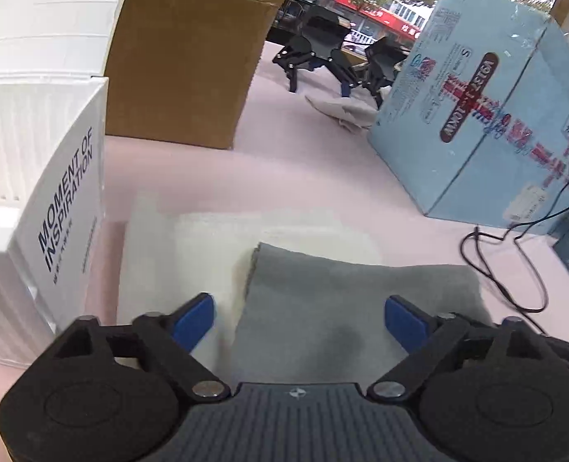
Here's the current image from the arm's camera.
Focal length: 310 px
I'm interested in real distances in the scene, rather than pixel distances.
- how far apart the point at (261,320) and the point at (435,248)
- 21.8 cm
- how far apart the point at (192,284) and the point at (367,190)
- 22.6 cm
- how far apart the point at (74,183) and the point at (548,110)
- 44.7 cm
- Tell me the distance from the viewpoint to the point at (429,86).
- 31.5 cm
